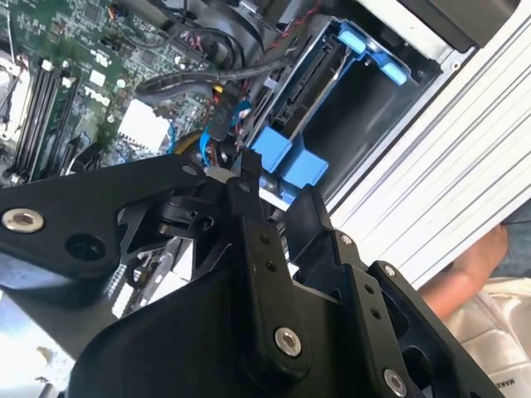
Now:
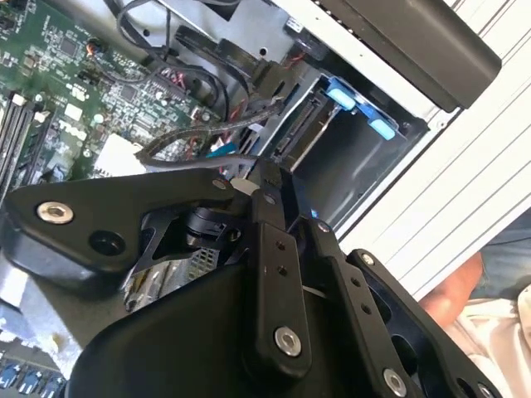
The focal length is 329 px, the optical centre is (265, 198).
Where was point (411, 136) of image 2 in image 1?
[425, 82]
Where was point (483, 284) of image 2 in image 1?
[506, 263]
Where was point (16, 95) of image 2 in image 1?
[45, 61]
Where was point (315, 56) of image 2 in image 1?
[327, 3]
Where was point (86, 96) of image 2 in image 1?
[109, 62]
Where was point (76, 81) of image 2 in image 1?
[100, 47]
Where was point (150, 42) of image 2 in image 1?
[168, 5]
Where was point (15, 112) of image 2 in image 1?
[44, 78]
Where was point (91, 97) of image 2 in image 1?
[114, 63]
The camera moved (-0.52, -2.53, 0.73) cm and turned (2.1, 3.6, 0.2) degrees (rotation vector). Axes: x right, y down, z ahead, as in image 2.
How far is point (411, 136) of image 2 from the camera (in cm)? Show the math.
Same point in image 1: (425, 82)
Lens distortion: small
Without the rotation = (425, 82) rotated by (-2.1, -3.6, -0.2) degrees = (398, 98)
Disparity in y = 98 − 136 = -38 px
Pixels from centre = 98 − 198 = -100 px
Depth = (focal length × move down − pixels from centre × move ahead) / disparity = (329 × (-2.53) − (-100) × 0.73) / (-38) = (-832.37 − (-73)) / (-38) = -759.37 / (-38) = 20.0 cm
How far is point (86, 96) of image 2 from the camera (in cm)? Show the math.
Same point in image 1: (109, 62)
Lens distortion: small
Without the rotation = (109, 62) rotated by (-2.1, -3.6, -0.2) degrees = (85, 72)
Disparity in y = 72 − 96 = -24 px
Pixels from centre = 72 − 198 = -126 px
Depth = (focal length × move down − pixels from centre × move ahead) / disparity = (329 × (-2.53) − (-126) × 0.73) / (-24) = (-832.37 − (-91.98)) / (-24) = -740.39 / (-24) = 30.8 cm
